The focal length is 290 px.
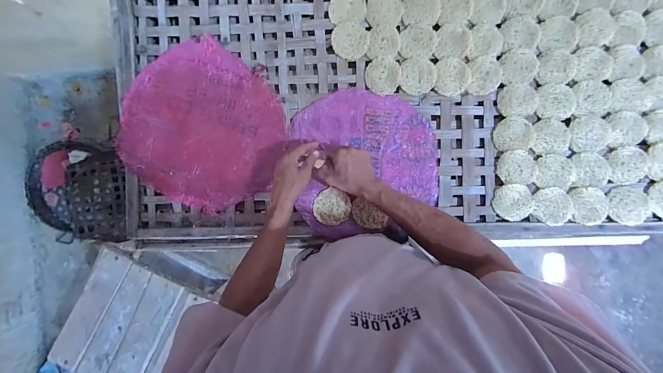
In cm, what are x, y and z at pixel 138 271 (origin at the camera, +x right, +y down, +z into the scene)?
(-73.2, 32.3, 110.3)

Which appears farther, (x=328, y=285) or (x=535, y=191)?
(x=535, y=191)

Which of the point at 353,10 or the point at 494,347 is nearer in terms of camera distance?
the point at 494,347

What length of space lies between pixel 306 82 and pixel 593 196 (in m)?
0.637

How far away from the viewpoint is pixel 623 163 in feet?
1.902

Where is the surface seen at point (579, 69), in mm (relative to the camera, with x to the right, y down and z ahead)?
(505, -238, 594)

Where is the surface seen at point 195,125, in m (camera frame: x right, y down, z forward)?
(-0.299, -0.134, 0.642)

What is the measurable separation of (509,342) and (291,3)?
704 millimetres

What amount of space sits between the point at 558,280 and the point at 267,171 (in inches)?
53.16

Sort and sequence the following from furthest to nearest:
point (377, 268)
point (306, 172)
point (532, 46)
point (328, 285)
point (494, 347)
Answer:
point (532, 46)
point (306, 172)
point (377, 268)
point (328, 285)
point (494, 347)

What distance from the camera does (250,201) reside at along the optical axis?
2.113 feet

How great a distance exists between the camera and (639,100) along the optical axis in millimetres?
574

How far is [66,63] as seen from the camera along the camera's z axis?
4.046 feet

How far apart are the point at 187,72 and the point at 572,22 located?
0.812m

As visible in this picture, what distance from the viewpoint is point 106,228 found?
4.371ft

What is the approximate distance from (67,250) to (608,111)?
6.685ft

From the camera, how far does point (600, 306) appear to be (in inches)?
47.65

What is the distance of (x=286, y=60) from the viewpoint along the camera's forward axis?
647mm

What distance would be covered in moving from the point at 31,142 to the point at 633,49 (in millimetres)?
2217

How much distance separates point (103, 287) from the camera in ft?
3.550

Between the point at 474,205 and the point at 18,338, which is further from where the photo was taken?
the point at 18,338

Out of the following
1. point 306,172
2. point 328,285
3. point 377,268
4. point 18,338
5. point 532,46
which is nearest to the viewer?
point 328,285

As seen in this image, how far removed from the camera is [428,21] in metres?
0.617
